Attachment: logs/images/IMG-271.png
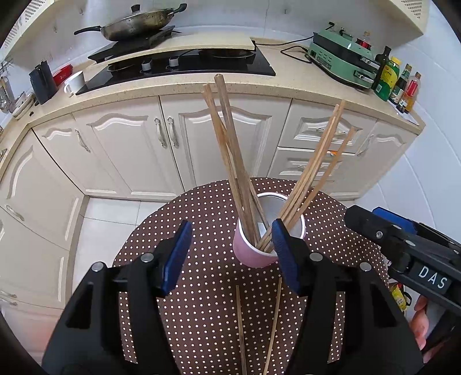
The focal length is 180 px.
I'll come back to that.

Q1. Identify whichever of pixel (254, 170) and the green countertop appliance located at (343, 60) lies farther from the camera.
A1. pixel (254, 170)

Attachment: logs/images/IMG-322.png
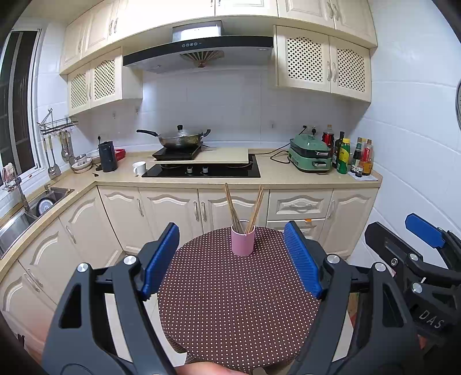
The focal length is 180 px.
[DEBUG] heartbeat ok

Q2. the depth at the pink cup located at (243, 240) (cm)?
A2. 56.7

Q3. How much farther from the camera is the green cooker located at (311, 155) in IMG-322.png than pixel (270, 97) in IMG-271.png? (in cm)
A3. 54.1

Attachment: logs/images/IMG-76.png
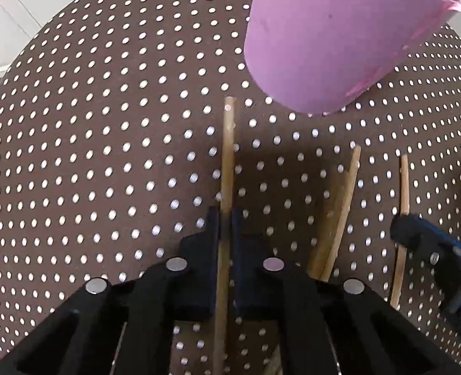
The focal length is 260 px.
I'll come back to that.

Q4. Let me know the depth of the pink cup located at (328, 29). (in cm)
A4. 6.8

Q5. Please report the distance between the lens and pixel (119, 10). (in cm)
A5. 12.6

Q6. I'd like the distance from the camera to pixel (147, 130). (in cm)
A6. 12.3

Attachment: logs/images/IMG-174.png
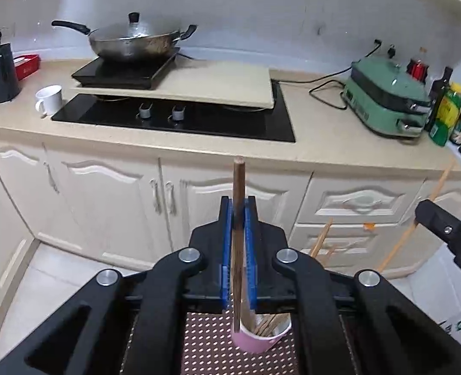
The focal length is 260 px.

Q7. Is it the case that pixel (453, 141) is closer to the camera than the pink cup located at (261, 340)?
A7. no

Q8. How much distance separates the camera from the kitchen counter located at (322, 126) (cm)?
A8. 76.8

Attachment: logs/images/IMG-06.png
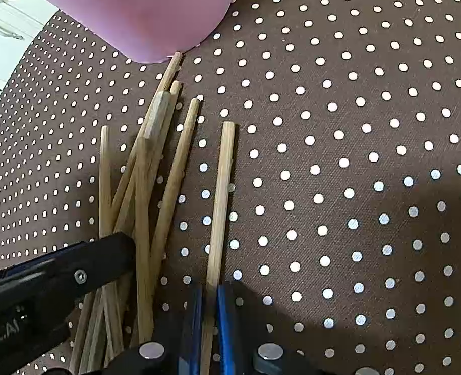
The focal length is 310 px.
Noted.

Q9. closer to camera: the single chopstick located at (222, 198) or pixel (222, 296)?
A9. pixel (222, 296)

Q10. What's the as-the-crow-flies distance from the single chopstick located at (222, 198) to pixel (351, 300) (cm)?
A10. 6.5

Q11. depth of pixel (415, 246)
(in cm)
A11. 9.8

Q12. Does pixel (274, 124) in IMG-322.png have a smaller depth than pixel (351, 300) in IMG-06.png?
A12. no

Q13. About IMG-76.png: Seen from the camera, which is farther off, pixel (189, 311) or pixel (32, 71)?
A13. pixel (32, 71)

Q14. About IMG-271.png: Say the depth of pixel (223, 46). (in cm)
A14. 45.1

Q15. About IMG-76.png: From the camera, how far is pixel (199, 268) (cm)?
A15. 8.5

